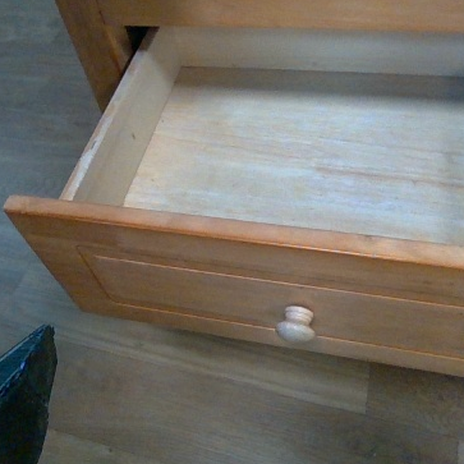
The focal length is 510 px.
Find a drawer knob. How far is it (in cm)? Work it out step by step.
Location: (293, 330)
Endpoints: (295, 306), (295, 343)
Size in pixels = 343 − 306 = 37 px
True size ≈ 2.4 cm
Depth = focal length × true size / size in pixels = 510 × 2.4 / 37 = 33.1 cm
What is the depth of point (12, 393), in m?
0.08
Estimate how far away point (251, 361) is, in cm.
64.1
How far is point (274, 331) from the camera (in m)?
0.35
